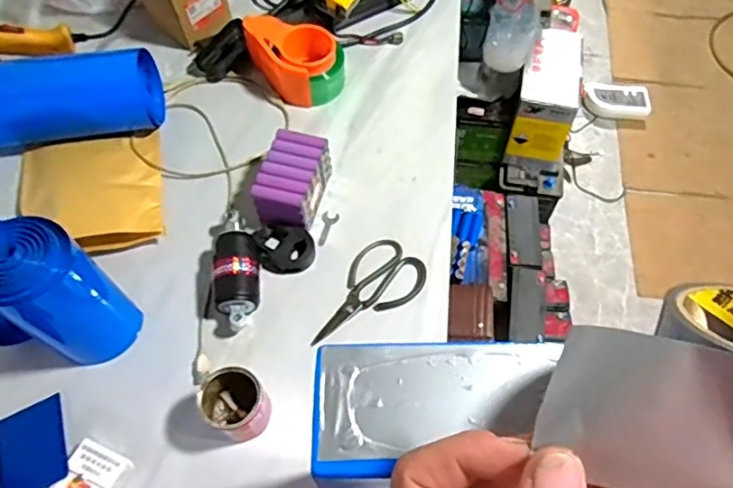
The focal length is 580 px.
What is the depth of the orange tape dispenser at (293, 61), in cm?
85.0
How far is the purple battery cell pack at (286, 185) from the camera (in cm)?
75.5
